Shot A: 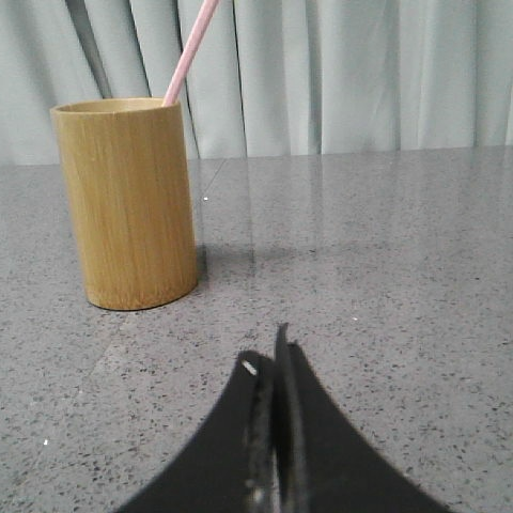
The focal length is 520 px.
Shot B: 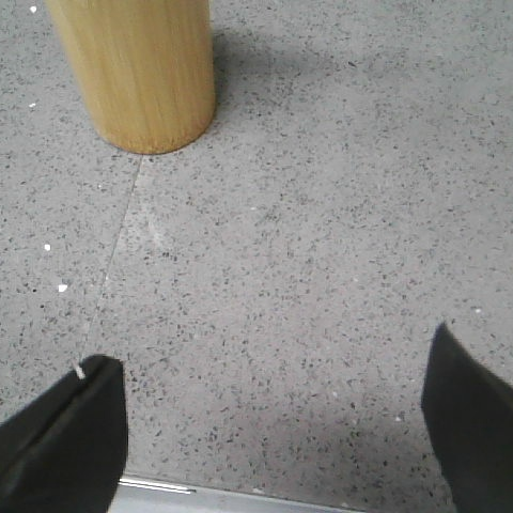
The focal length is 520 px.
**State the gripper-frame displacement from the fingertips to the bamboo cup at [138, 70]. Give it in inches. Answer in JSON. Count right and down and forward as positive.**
{"right_in": -3, "down_in": -2, "forward_in": 7}

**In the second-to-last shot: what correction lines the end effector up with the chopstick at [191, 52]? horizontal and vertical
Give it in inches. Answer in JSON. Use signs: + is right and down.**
{"right_in": -2, "down_in": -3}

